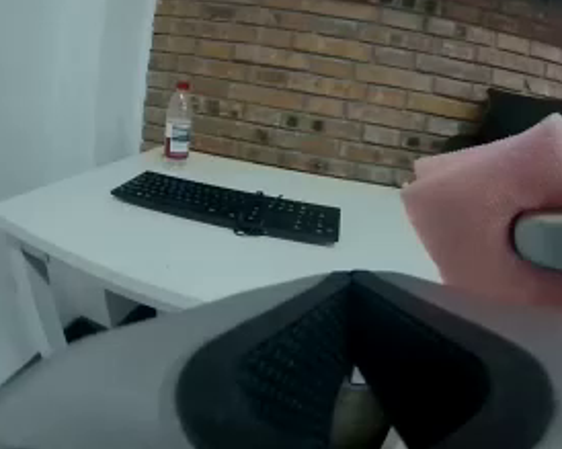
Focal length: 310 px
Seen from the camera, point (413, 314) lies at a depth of 3.3 inches.
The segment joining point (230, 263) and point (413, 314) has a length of 16.6 inches.
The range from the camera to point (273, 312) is 3.6 inches.
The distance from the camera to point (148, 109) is 38.5 inches.
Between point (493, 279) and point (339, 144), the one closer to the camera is point (493, 279).
